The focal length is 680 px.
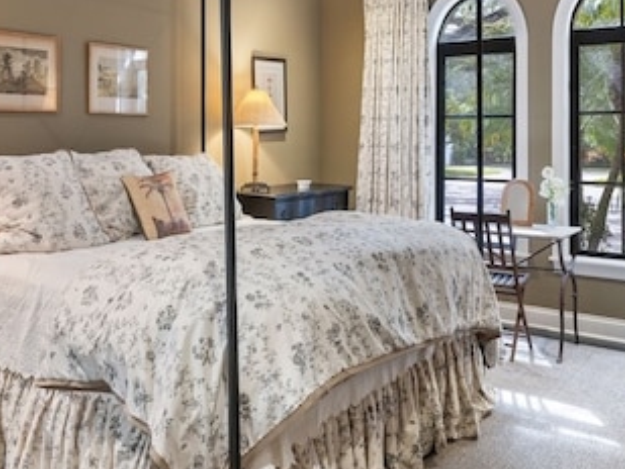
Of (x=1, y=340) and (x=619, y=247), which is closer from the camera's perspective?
(x=1, y=340)

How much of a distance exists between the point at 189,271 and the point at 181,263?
87 mm

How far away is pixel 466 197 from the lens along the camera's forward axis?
5.34m

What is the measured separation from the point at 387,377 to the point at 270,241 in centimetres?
68

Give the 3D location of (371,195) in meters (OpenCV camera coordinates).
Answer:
(0.46, -0.33, 5.40)

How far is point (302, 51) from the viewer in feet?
18.1

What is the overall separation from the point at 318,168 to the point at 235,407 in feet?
13.2

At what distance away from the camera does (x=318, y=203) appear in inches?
193

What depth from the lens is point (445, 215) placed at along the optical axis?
17.8 ft

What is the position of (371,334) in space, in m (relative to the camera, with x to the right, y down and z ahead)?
(0.20, 0.34, 2.45)

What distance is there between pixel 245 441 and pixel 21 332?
3.42ft

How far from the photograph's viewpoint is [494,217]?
4015 mm

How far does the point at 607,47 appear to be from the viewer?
14.9ft

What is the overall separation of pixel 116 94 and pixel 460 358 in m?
2.42

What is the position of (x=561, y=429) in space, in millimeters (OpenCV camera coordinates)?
(1152, 887, 3331)

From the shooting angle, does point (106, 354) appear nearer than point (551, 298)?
Yes

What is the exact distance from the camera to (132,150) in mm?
3790

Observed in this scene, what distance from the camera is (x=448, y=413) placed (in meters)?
3.20

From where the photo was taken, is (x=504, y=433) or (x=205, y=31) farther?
(x=205, y=31)

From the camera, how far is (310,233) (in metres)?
2.84

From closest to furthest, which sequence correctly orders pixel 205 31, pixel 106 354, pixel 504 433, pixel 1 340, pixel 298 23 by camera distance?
pixel 106 354, pixel 1 340, pixel 504 433, pixel 205 31, pixel 298 23

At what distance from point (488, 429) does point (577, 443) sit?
0.38 meters

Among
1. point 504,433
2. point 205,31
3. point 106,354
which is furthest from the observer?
point 205,31
